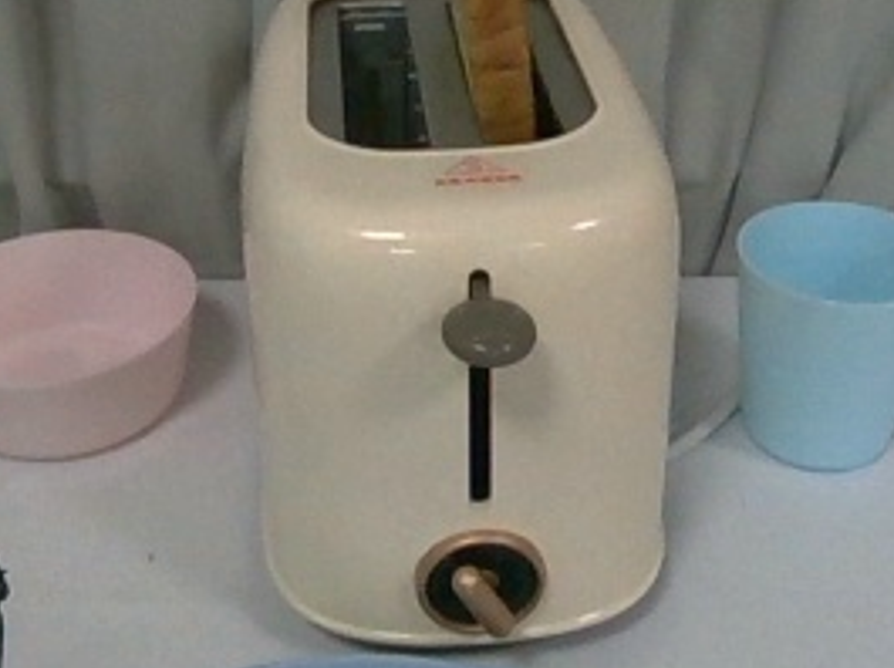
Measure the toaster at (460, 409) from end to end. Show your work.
Physical size: about 18.6 cm
Edge pixels: (460, 62), (460, 642)
Size in pixels = 642 - 62 = 580 px
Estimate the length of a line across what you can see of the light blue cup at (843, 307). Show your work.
Physical size: about 10.0 cm
Edge pixels: (843, 204), (843, 467)
Size in pixels = 467 - 204 = 263 px
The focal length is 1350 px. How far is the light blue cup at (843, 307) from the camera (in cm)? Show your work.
Depth = focal length * physical size / size in pixels = 1350 * 10.0 / 263 = 51.3 cm
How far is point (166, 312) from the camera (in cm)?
57.4
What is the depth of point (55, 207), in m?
0.597
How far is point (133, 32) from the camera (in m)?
0.540
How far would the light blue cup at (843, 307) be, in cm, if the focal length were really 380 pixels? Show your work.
Depth = focal length * physical size / size in pixels = 380 * 10.0 / 263 = 14.4 cm
